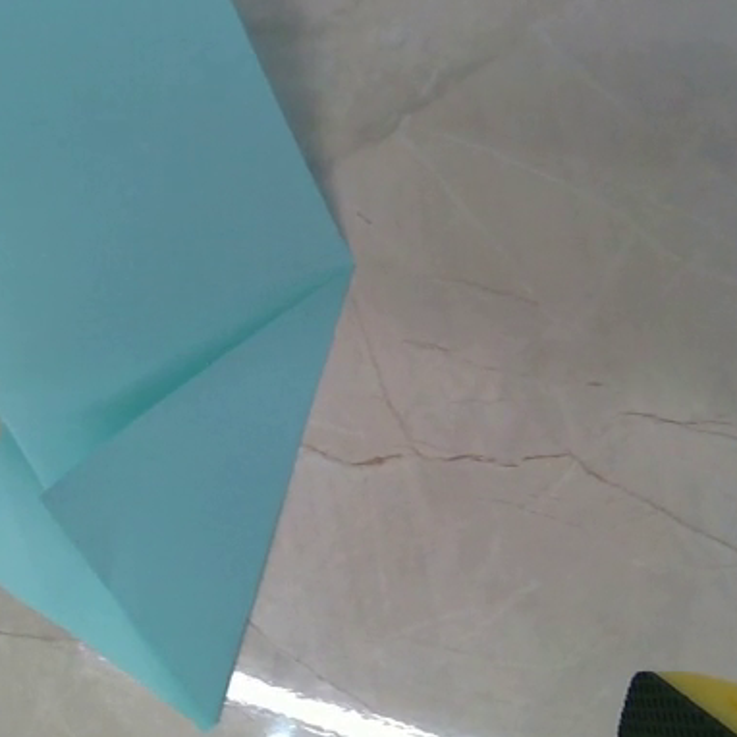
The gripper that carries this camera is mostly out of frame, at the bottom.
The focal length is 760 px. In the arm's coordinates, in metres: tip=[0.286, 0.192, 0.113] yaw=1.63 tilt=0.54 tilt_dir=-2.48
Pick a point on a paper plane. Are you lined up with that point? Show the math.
Paper plane: at (114, 292)
Spot straight below the gripper: (420, 558)
Offset right in the picture ≈ -0.066 m
Offset up in the picture ≈ 0.065 m
Picture right, in the arm's axes = (cos(yaw), sin(yaw)) = (cos(1.63), sin(1.63)) = (-0.059, 0.998)
Picture up, in the arm's axes = (-sin(yaw), cos(yaw)) = (-0.998, -0.059)
Move = offset right × picture right + offset up × picture up = -0.066 × (-0.059, 0.998) + 0.065 × (-0.998, -0.059) = (-0.061, -0.070) m
Goal = tip + move = (0.286, 0.192) + (-0.061, -0.070) = (0.225, 0.122) m
Distance to move = √((-0.061)² + (-0.070)²) = 0.093 m
Lined up (within 0.02 m)? 0.093 ≥ 0.02, so no
